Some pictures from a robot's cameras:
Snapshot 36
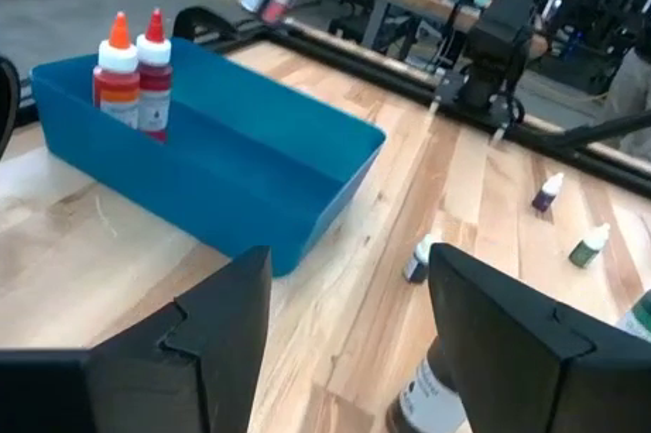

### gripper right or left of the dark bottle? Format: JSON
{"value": "left"}

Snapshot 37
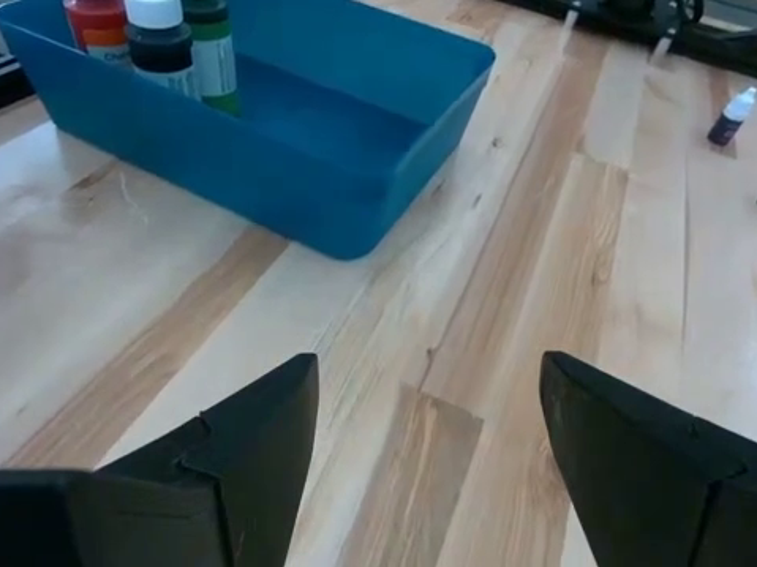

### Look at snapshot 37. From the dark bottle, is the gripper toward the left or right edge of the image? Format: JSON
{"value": "right"}

